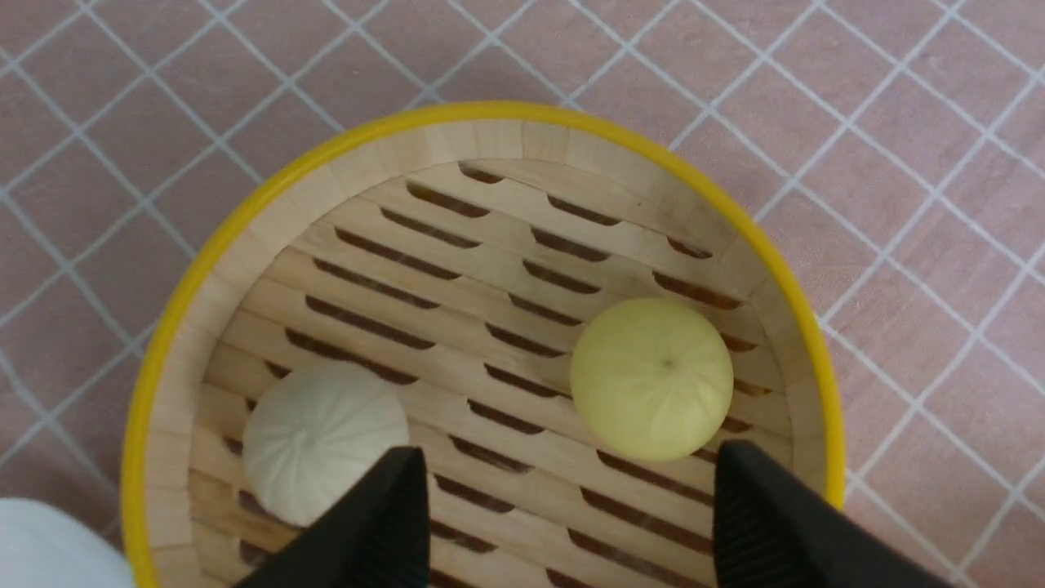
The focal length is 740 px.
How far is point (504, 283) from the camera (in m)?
0.29
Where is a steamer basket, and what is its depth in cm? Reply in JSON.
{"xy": [422, 258], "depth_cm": 29.0}
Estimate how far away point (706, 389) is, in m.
0.24
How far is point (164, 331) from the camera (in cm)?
24.7
